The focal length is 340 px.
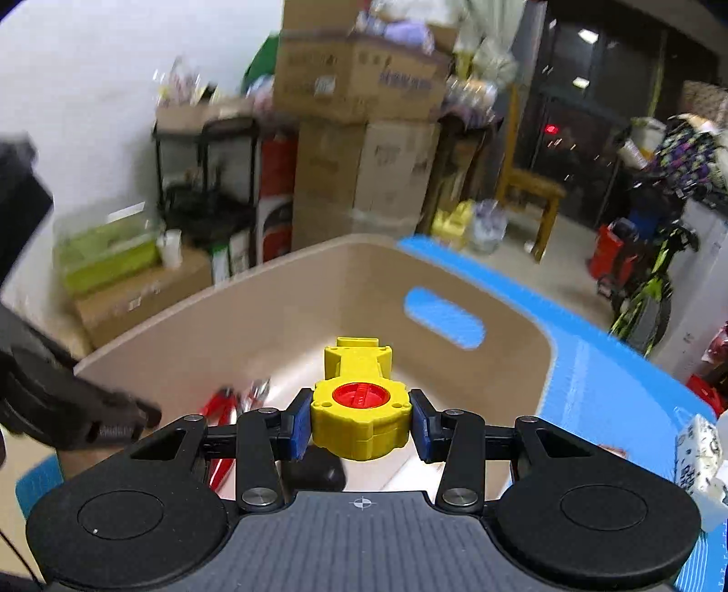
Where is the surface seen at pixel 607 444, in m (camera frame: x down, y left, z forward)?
(0.139, -0.274, 0.292)

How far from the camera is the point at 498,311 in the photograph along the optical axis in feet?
0.853

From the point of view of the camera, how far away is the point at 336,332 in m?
0.347

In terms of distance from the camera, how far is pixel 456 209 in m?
1.518

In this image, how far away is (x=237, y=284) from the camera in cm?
22.4

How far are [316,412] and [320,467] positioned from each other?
0.430 feet

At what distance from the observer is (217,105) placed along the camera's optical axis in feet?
2.190

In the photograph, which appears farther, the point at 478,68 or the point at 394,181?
the point at 478,68

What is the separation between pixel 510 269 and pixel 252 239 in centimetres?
123.1

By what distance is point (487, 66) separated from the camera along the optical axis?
4.055 feet

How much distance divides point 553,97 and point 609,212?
1.094 meters

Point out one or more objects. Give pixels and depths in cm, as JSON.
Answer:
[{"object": "yellow toy", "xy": [360, 405], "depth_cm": 11.5}, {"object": "blue mat", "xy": [605, 364], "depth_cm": 39.9}]

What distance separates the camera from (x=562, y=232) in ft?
7.459

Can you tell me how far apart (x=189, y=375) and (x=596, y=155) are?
317.7cm

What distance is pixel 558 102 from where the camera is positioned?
2.079m

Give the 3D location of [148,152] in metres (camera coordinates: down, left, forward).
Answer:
(-0.537, 0.689, 0.831)

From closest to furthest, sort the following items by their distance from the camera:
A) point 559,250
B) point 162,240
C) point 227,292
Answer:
point 227,292 → point 162,240 → point 559,250

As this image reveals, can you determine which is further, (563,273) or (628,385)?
(563,273)
